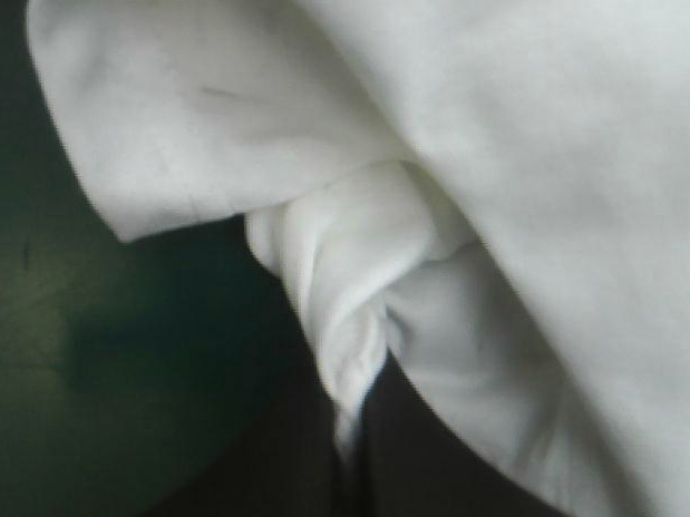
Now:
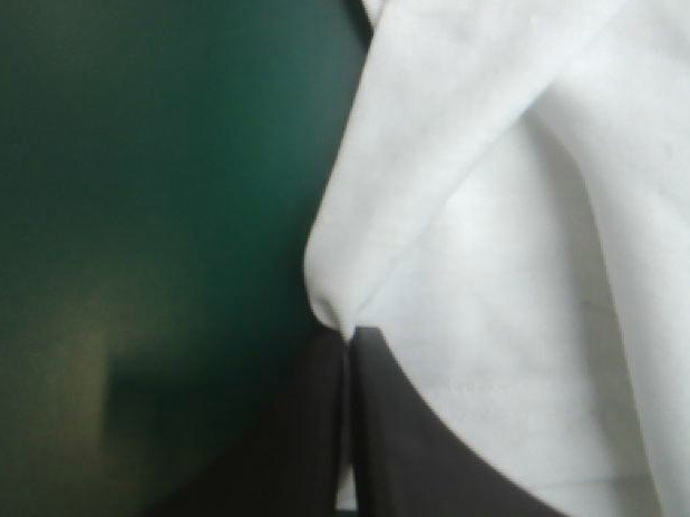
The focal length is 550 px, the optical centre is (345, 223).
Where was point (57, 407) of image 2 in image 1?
out of view
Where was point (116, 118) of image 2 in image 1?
out of view
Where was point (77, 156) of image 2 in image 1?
out of view
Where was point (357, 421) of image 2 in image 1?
on the gripper
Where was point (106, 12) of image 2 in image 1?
out of view
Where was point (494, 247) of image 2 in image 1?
out of view
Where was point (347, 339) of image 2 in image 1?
on the gripper
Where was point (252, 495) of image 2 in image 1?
on the gripper
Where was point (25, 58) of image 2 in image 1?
out of view
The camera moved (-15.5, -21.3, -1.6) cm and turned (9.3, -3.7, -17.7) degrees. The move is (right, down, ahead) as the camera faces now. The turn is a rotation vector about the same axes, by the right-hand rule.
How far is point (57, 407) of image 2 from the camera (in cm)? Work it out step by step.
Match in image 1: out of view, so can't triangulate
Estimated depth ~ 12.0 cm
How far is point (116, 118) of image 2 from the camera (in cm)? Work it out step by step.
Match in image 1: out of view, so can't triangulate
Estimated depth ~ 12.3 cm
